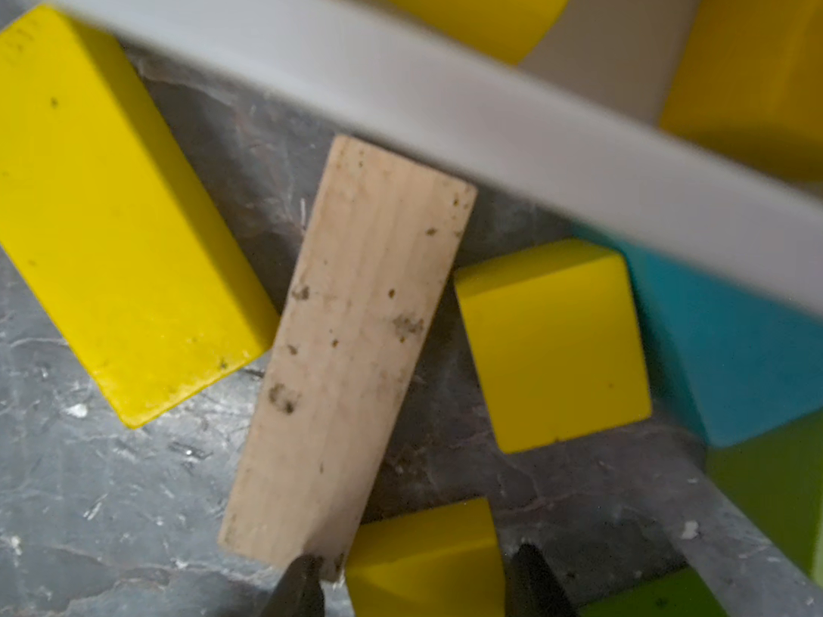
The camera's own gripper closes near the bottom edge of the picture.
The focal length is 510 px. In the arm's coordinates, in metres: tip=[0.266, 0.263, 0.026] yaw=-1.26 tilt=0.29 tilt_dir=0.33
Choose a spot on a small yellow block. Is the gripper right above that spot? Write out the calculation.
Small yellow block: at (423, 569)
Spot straight below the gripper: (412, 589)
Offset right in the image: about 0.002 m
Offset up in the image: about 0.004 m
Image right, in the arm's axes = (cos(yaw), sin(yaw)) = (cos(-1.26), sin(-1.26)) = (0.306, -0.952)
Image up, in the arm's axes = (-sin(yaw), cos(yaw)) = (0.952, 0.306)
Move = offset right * image right + offset up * image up = 0.002 * (0.306, -0.952) + 0.004 * (0.952, 0.306) = (0.004, -0.001) m
Goal = tip + move = (0.266, 0.263) + (0.004, -0.001) = (0.270, 0.262) m
Distance to move = sqrt(0.004^2 + (-0.001)^2) = 0.004 m
Lined up (within 0.02 m)? 0.004 < 0.02, so yes
